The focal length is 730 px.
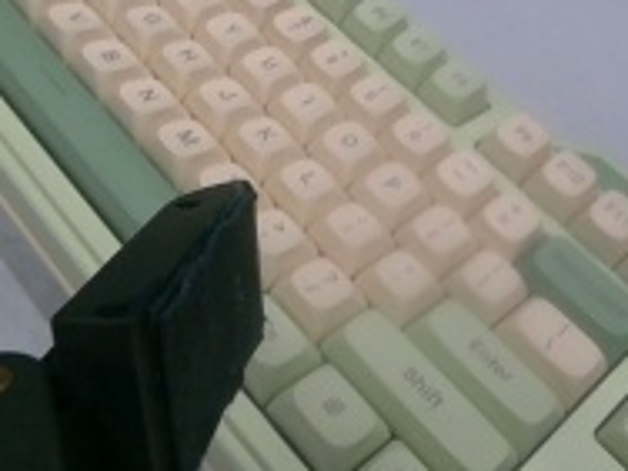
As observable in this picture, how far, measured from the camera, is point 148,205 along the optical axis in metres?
0.19

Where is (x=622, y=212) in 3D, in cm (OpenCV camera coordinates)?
(9.0, -0.7, 20.0)

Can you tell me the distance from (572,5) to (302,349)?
0.889ft

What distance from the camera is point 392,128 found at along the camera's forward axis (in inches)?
8.36

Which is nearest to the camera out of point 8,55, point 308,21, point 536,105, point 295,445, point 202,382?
point 202,382

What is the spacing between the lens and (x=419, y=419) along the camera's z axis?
15.9 cm

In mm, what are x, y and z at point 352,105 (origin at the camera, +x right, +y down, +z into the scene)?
(12, -39, 220)

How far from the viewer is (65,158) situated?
199 mm

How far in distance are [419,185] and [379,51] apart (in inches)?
2.41

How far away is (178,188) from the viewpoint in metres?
0.20

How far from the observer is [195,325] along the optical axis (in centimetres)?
8.1

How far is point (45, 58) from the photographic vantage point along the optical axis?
0.21m

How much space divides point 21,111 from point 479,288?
13.1cm

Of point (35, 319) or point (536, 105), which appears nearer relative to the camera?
point (35, 319)

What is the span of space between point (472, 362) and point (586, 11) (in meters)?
0.25

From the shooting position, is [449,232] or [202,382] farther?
[449,232]

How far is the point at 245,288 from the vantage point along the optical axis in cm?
9.8

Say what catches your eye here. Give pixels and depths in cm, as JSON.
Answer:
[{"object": "keyboard", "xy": [238, 58], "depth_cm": 23.0}]
